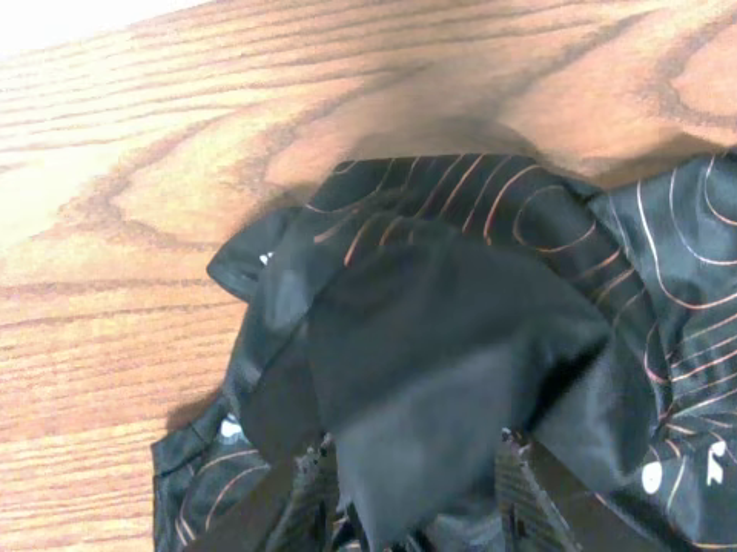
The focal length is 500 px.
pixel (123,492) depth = 261 millimetres.
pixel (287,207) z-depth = 248 millimetres.
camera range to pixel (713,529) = 202 millimetres.
